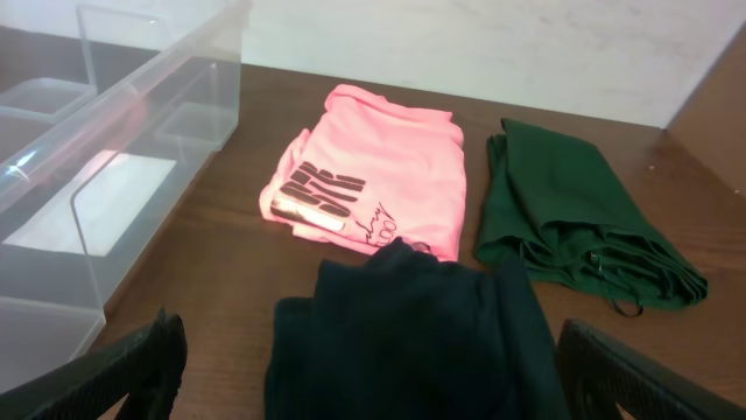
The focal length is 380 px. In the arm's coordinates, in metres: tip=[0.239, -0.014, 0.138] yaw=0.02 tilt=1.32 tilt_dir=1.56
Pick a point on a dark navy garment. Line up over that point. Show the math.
Dark navy garment: pixel (409, 327)
Where the gripper would land: below the picture
Error right in the picture ≈ 0.041 m
Error up in the picture ≈ 0.092 m
Picture right, in the arm's axes = (cos(yaw), sin(yaw)) = (cos(0.02), sin(0.02)) = (1.000, 0.020)
Picture up, in the arm's axes = (-sin(yaw), cos(yaw)) = (-0.020, 1.000)
Move = error right × picture right + error up × picture up = 0.041 × (1.000, 0.020) + 0.092 × (-0.020, 1.000) = (0.039, 0.093) m
Target = tip + move = (0.239, -0.014) + (0.039, 0.093) = (0.278, 0.079) m
Length of the move = √(0.039² + 0.093²) = 0.101 m
Lined up to begin with (within 0.02 m)? 0.101 ≥ 0.02, so no
